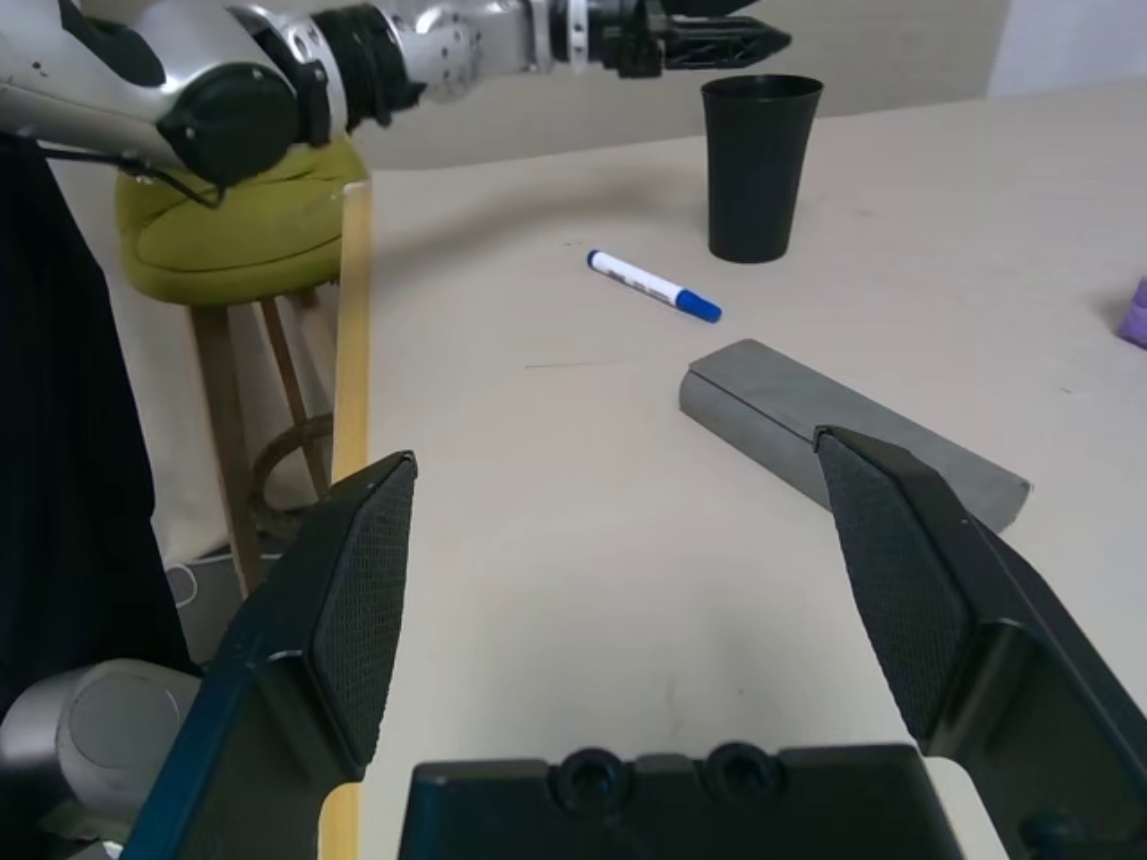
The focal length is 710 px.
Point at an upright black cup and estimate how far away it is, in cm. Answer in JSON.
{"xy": [760, 140], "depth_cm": 48.3}
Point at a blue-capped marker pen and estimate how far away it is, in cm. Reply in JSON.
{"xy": [655, 289], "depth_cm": 50.0}
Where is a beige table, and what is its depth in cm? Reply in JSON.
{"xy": [538, 518], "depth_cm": 33.1}
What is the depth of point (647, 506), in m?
0.332
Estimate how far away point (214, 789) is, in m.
0.068
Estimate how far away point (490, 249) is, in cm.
59.2
